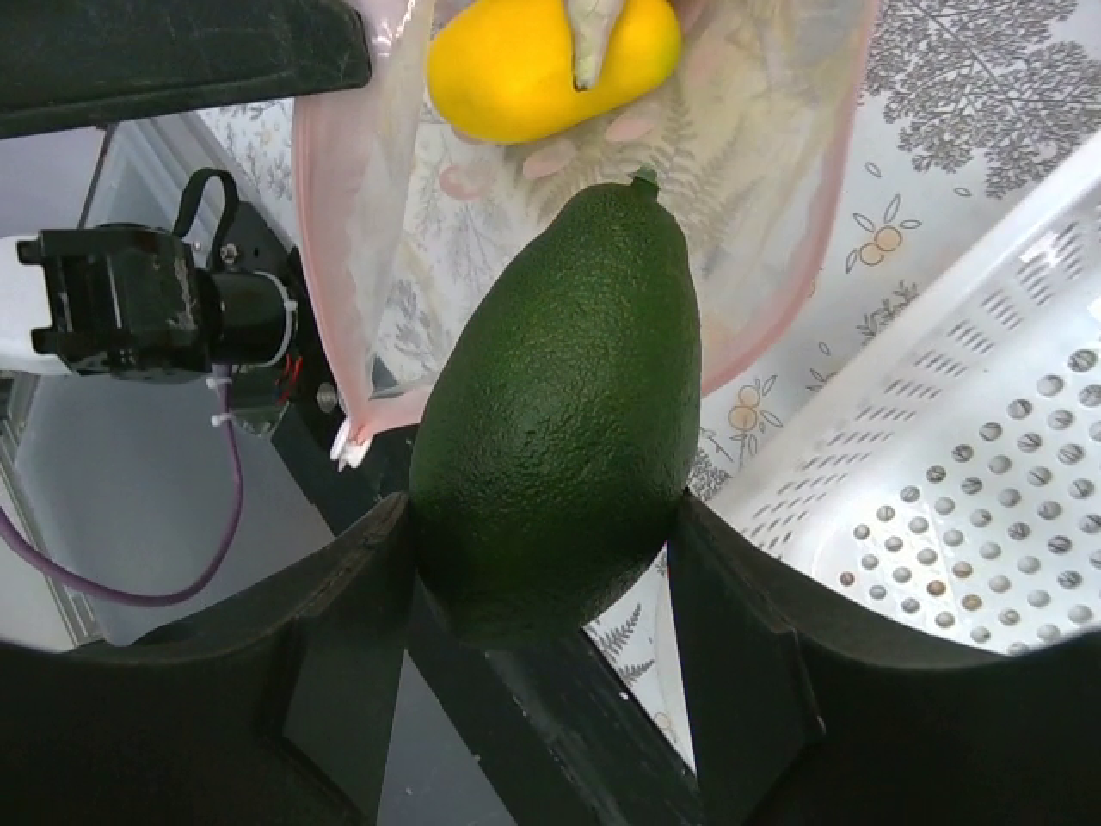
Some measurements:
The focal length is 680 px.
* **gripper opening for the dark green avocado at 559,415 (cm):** 5.1
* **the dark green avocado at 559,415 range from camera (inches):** 4.5
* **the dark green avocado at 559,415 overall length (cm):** 9.6
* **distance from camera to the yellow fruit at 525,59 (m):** 0.278
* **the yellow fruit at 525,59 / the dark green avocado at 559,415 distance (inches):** 8.7
